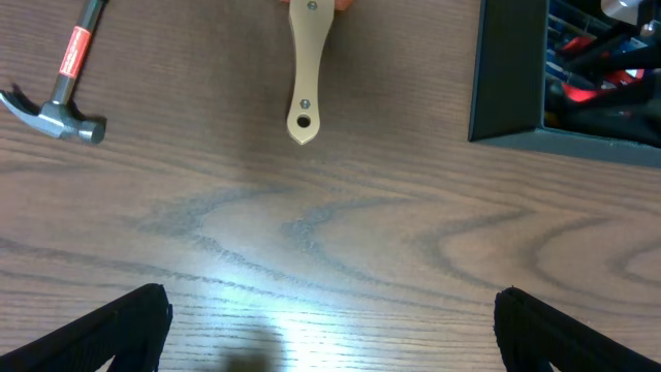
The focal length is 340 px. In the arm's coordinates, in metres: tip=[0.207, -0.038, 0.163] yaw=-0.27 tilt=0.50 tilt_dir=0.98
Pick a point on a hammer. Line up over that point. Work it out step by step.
Hammer: at (54, 120)
Spot straight below the gripper: (293, 232)
Offset right in the picture ≈ -0.165 m
Offset up in the picture ≈ 0.080 m
Picture right, in the arm's axes = (cos(yaw), sin(yaw)) = (cos(-0.27), sin(-0.27)) = (0.964, -0.267)
Picture up, in the arm's axes = (-sin(yaw), cos(yaw)) = (0.267, 0.964)
Move = offset right × picture right + offset up × picture up = -0.165 × (0.964, -0.267) + 0.080 × (0.267, 0.964) = (-0.138, 0.121) m
Target = tip + move = (0.207, -0.038) + (-0.138, 0.121) = (0.069, 0.083) m
Distance to move = √((-0.138)² + 0.121²) = 0.184 m
Already lined up (within 0.02 m)? 0.184 ≥ 0.02, so no
